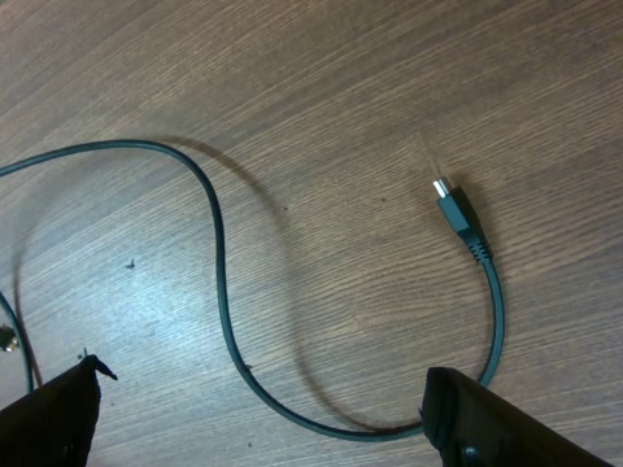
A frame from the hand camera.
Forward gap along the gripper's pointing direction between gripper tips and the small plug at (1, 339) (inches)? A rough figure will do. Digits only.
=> 9
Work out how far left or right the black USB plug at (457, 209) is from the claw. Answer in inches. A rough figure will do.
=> 4 to the right
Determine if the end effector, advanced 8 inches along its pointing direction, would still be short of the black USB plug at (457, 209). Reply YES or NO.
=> NO.
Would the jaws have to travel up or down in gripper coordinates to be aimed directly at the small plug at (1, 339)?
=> down
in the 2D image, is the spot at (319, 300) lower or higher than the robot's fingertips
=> Higher.
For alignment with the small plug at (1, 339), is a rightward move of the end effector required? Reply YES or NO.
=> NO.
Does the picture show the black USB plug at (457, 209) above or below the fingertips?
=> Above.
